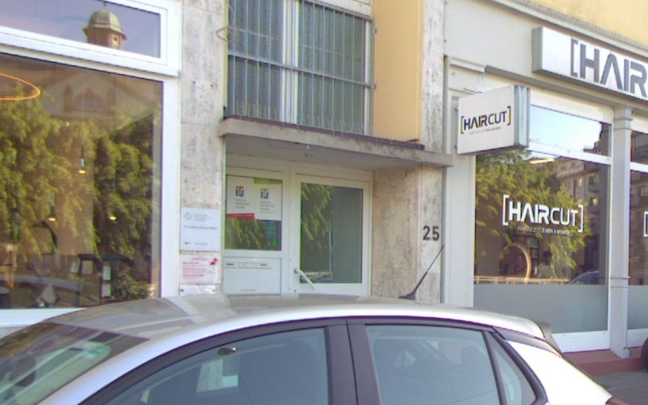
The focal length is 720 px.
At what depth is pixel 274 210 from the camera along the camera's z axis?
7797 mm

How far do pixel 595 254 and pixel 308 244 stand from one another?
13.0 feet

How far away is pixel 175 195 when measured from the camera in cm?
642

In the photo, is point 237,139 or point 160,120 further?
point 237,139

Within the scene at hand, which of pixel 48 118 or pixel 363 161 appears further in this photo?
pixel 48 118

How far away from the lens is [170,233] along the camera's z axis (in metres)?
6.35

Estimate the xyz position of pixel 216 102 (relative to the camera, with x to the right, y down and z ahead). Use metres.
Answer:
(-0.89, -0.81, 6.60)

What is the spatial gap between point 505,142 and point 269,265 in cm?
275

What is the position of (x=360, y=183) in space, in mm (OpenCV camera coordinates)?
(428, -203, 8364)

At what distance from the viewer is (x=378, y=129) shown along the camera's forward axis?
834 centimetres

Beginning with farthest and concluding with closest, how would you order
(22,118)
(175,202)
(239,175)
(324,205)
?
(22,118) → (324,205) → (239,175) → (175,202)

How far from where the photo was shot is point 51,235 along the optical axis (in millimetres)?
10200

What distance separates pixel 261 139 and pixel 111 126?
2.24m

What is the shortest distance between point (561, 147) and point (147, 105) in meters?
5.05

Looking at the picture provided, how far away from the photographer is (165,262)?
633cm

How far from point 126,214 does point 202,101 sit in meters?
1.96

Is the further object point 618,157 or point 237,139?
point 618,157

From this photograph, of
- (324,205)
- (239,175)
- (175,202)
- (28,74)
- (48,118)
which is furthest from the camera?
(48,118)

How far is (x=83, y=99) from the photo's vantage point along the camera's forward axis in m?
9.45

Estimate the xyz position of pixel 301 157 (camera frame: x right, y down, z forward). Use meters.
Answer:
(-0.21, -0.46, 7.92)

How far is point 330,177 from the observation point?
817cm

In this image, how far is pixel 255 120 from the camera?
654 centimetres

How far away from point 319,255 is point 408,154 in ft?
8.24
